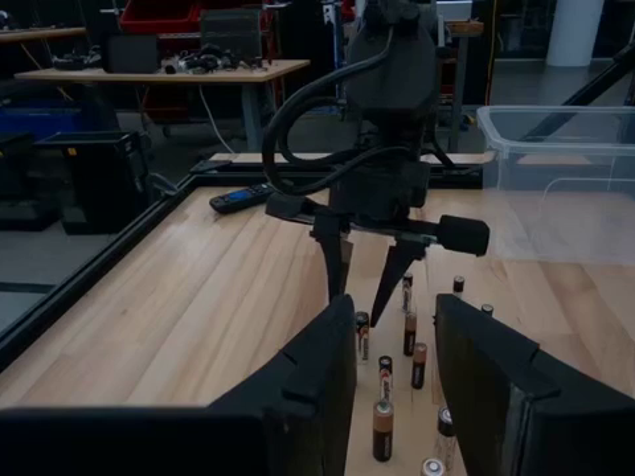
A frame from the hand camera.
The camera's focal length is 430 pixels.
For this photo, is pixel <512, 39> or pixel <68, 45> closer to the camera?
pixel <68, 45>
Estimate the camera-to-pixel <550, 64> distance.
about 4.80 metres
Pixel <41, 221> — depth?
about 2.60 metres
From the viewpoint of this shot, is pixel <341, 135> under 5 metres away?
yes
